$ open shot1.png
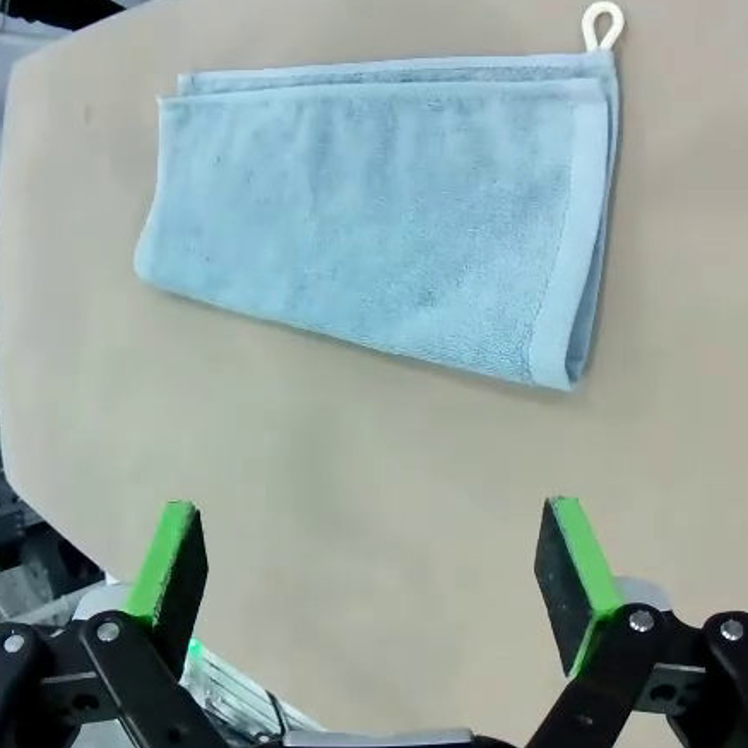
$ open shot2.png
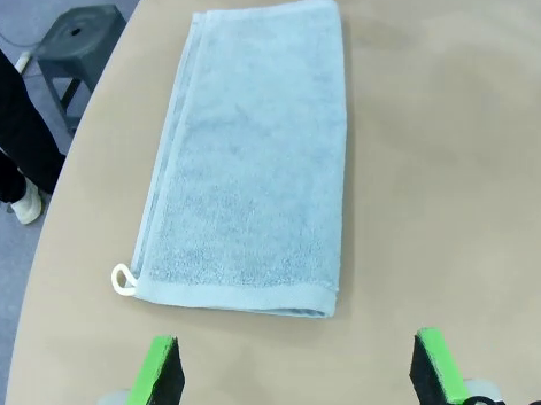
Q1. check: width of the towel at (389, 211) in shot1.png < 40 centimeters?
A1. yes

